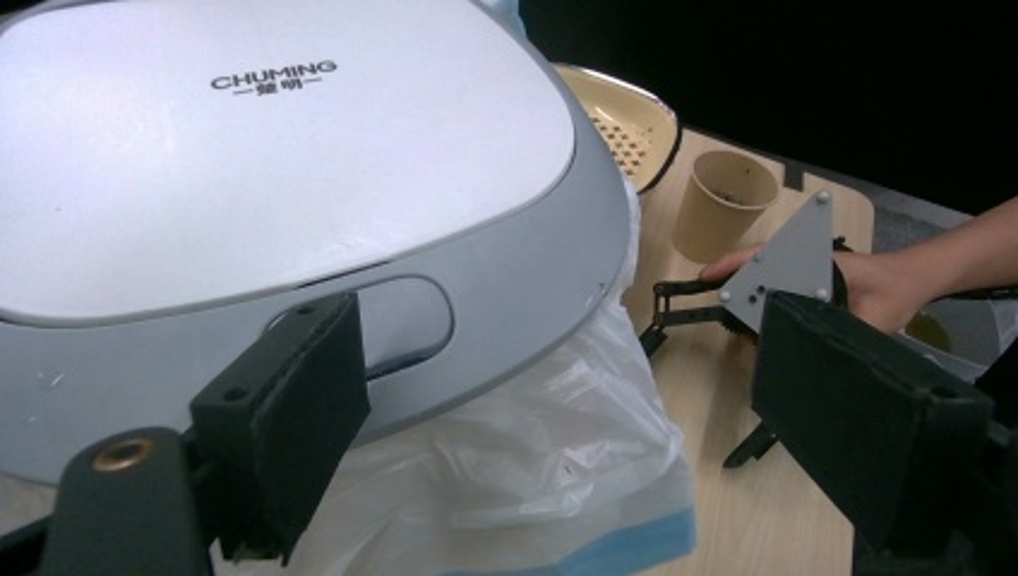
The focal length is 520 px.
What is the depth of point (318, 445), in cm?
7.7
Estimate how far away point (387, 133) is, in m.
0.158
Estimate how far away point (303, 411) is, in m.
0.073
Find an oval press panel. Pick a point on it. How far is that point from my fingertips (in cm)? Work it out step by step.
Where the fingertips would meet: pixel (553, 322), depth ≈ 11.4 cm
Oval press panel: pixel (399, 327), depth ≈ 12.3 cm
Forward = object depth - fingertip depth = 12.3 - 11.4 = 0.9 cm
Right of the fingertips ≈ -3.5 cm
Down from the fingertips ≈ 0.2 cm
Total distance = sqrt(forward^2 + right^2 + down^2) = sqrt(0.9^2 + (-3.5)^2 + 0.2^2) = 3.6 cm
